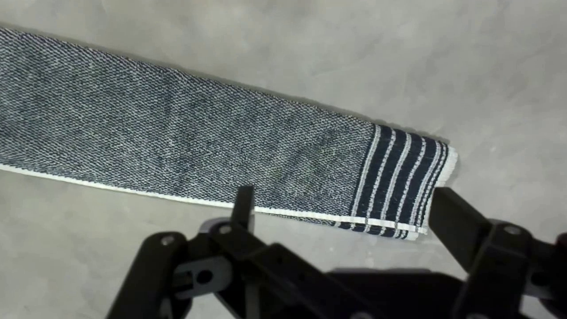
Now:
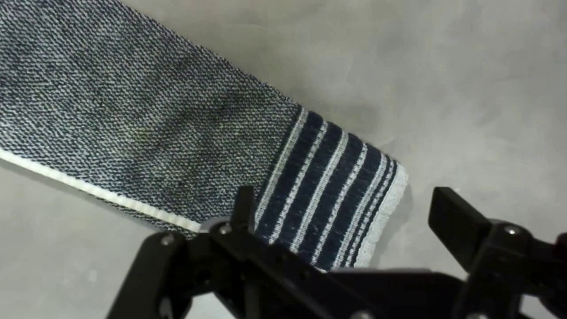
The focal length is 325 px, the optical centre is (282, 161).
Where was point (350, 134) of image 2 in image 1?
[412, 135]
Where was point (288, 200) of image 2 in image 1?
[374, 186]
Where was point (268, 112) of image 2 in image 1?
[353, 136]
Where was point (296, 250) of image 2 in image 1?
[384, 215]
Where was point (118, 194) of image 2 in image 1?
[269, 208]
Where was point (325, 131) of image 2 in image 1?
[394, 139]
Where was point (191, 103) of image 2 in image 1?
[302, 144]
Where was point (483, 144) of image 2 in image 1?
[514, 110]
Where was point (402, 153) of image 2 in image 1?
[451, 133]
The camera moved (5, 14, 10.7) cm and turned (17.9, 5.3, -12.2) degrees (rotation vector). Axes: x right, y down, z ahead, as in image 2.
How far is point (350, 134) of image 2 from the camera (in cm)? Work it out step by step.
In image 1: (412, 135)
Lens distortion: small
Corrected for the turn = (412, 135) rotated by (-17.9, -5.3, 12.2) degrees = (374, 262)
Shift in y = 262 - 134 = 128 px
Pixels from centre = 262 - 161 = 101 px
Depth = (focal length * move down - pixels from centre * move ahead) / shift = (325 * 14 - 101 * 10.7) / 128 = (4550 - 1080.7) / 128 = 3469.3 / 128 = 27.1 cm
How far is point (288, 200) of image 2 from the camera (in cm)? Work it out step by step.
In image 1: (374, 186)
Lens distortion: small
Corrected for the turn = (374, 186) rotated by (-17.9, -5.3, 12.2) degrees = (330, 309)
Shift in y = 309 - 200 = 109 px
Pixels from centre = 309 - 161 = 148 px
Depth = (focal length * move down - pixels from centre * move ahead) / shift = (325 * 14 - 148 * 10.7) / 109 = (4550 - 1583.6) / 109 = 2966.4 / 109 = 27.2 cm
